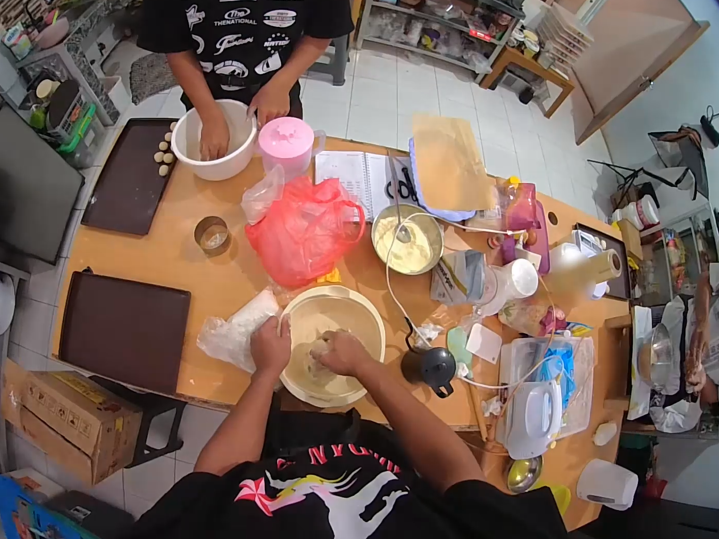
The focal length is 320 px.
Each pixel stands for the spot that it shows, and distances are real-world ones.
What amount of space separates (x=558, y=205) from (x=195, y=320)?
1188 millimetres

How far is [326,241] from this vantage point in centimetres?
68.2

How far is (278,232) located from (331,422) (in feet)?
1.27

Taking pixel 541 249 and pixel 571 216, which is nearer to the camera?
pixel 541 249

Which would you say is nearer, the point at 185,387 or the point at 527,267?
the point at 185,387

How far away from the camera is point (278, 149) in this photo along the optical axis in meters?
0.63

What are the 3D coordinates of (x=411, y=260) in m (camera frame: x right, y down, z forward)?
(0.124, -0.022, 0.745)

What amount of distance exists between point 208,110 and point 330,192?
14.32 inches

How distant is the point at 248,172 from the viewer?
0.76m

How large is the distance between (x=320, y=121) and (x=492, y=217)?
1326mm

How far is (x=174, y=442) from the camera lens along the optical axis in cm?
103.5

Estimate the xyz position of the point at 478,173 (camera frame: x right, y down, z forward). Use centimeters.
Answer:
(32.7, -26.1, 79.7)

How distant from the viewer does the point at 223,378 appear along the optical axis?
2.050ft

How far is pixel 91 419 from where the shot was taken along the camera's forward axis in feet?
1.73

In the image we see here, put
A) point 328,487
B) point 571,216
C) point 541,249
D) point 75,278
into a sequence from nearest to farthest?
point 328,487, point 75,278, point 541,249, point 571,216

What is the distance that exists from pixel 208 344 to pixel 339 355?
0.27 m

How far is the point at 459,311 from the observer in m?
0.77

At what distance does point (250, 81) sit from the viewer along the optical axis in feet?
2.10

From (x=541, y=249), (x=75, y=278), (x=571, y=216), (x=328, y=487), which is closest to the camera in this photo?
(x=328, y=487)

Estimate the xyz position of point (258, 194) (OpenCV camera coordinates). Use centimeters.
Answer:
(-20.6, -15.6, 62.1)

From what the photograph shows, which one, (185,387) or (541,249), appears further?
(541,249)

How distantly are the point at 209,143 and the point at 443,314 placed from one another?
0.71 meters

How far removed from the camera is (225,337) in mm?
581
